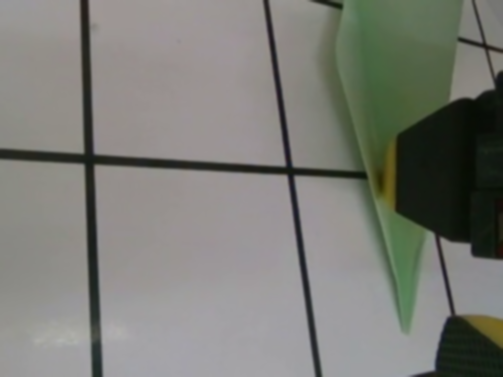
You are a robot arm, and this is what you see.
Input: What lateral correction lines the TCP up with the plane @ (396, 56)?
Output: 115 millimeters to the right
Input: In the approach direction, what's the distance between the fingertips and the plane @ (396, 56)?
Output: 234 millimeters
